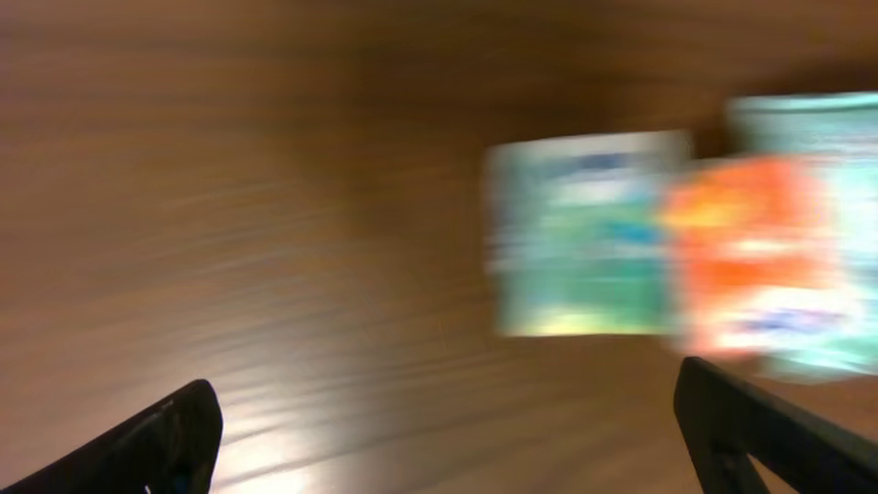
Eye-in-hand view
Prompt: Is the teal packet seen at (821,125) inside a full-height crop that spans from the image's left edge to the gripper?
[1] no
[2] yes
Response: 1

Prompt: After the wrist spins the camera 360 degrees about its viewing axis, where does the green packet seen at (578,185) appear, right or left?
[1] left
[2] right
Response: 2

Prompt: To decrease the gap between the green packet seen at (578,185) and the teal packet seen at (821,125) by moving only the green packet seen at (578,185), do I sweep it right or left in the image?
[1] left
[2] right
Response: 2

